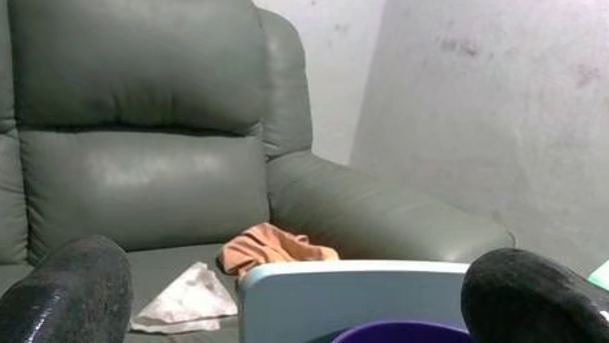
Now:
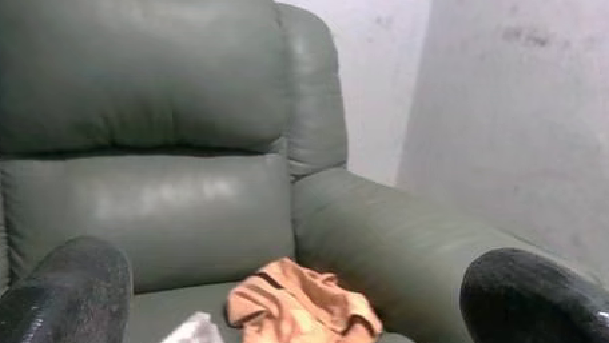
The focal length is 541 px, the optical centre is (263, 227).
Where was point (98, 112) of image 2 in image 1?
[109, 92]
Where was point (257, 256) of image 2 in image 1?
[239, 222]
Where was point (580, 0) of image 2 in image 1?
[501, 20]
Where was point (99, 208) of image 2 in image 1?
[107, 176]
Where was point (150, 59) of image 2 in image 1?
[155, 49]
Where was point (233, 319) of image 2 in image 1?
[227, 267]
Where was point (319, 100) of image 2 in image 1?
[290, 93]
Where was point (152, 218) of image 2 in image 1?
[154, 185]
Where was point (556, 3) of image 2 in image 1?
[483, 21]
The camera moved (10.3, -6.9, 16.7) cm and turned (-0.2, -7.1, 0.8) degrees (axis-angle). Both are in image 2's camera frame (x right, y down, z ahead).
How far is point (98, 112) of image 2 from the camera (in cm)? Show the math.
In image 1: (109, 92)
Lens distortion: small
With the camera's turn undone = (109, 92) rotated by (0.2, 7.1, -0.8) degrees = (177, 95)
Disparity in x = 177 - 98 = 79 px
Pixels from centre = 177 - 263 = -86 px
Depth = (focal length × move right - pixels from centre × move ahead) / disparity = (541 × 10.3 - (-86) × 16.7) / 79 = (5572.3 - (-1436.2)) / 79 = 7008.5 / 79 = 88.7 cm
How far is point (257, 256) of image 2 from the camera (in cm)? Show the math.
In image 1: (239, 222)
Lens distortion: small
With the camera's turn undone = (239, 222) rotated by (0.2, 7.1, -0.8) degrees = (306, 220)
Disparity in x = 306 - 257 = 49 px
Pixels from centre = 306 - 263 = 43 px
Depth = (focal length × move right - pixels from centre × move ahead) / disparity = (541 × 10.3 - 43 × 16.7) / 49 = (5572.3 - 718.1) / 49 = 4854.2 / 49 = 99.1 cm
